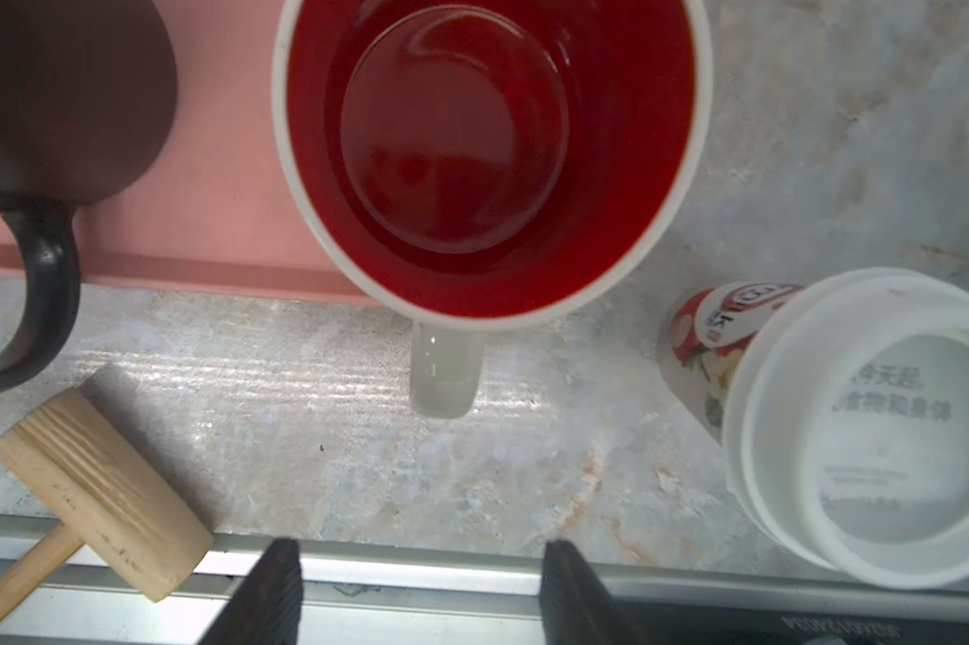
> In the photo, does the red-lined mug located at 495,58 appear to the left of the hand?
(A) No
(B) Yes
A
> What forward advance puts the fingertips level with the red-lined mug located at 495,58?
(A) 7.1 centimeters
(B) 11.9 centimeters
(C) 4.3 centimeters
B
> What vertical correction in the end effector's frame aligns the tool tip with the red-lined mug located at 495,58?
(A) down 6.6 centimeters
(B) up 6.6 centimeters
B
